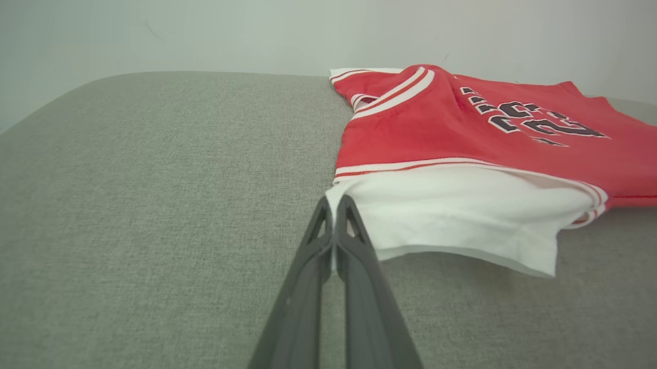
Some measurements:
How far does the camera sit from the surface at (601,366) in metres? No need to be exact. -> 0.12
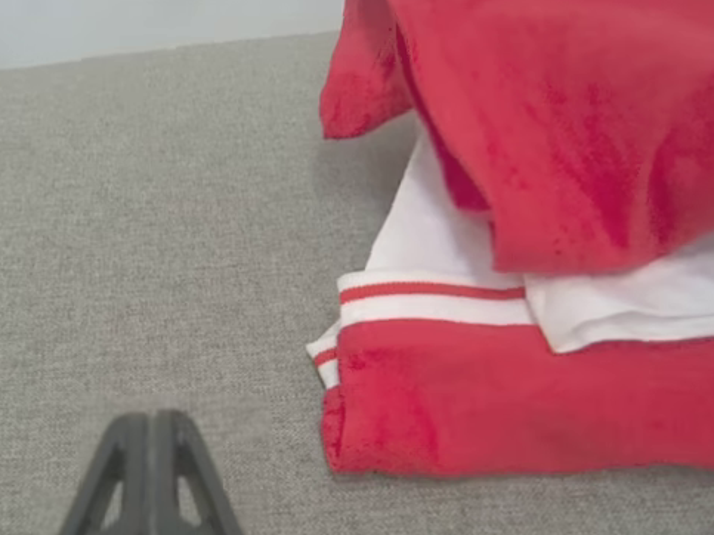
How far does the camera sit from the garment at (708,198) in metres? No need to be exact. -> 0.16
